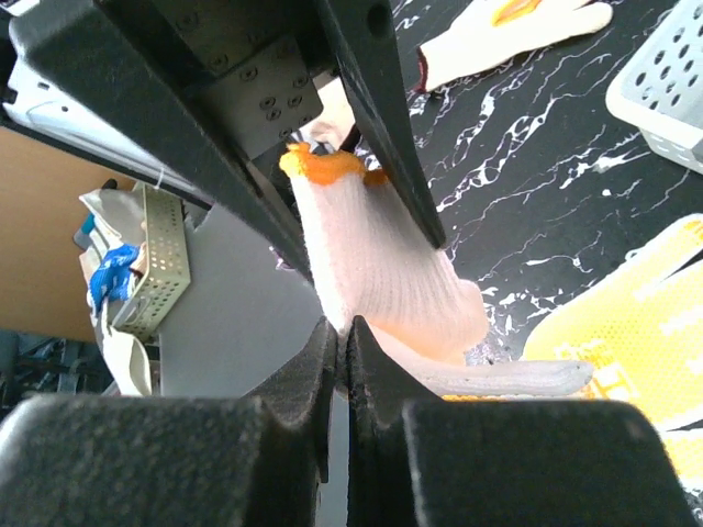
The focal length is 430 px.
The distance from the camera to pixel (505, 226) comes out to 381 mm.
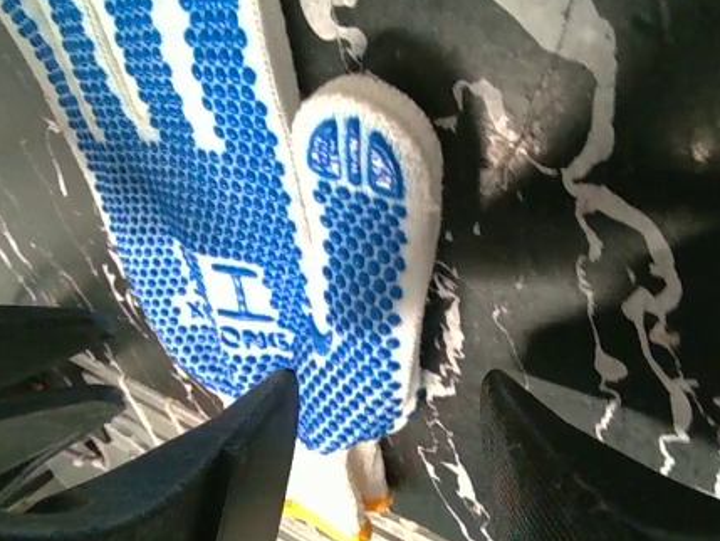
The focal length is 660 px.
The distance from the camera to pixel (299, 187) comes out to 146 mm.
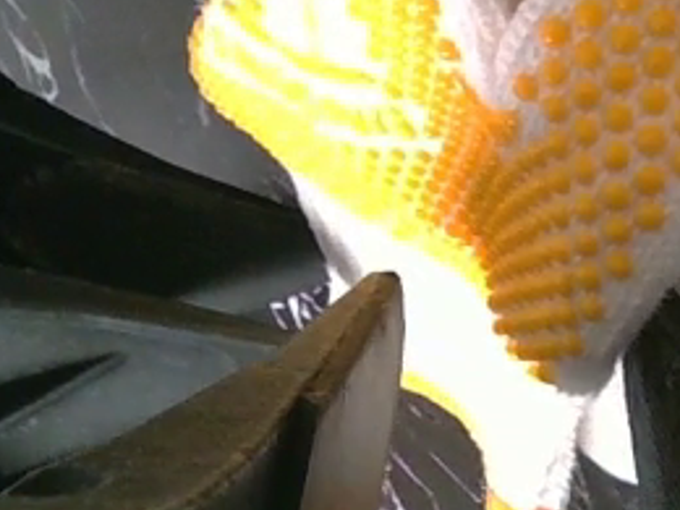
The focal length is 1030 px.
The distance from the camera to pixel (445, 163) comes out to 136 mm.
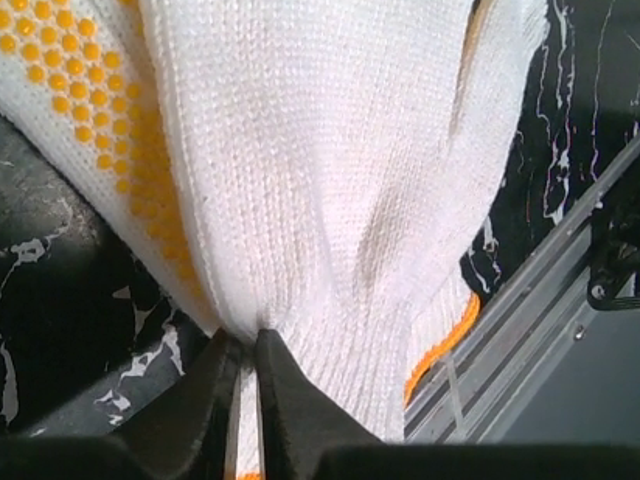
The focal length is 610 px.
The distance from the camera to pixel (378, 258) comes out to 178 mm.
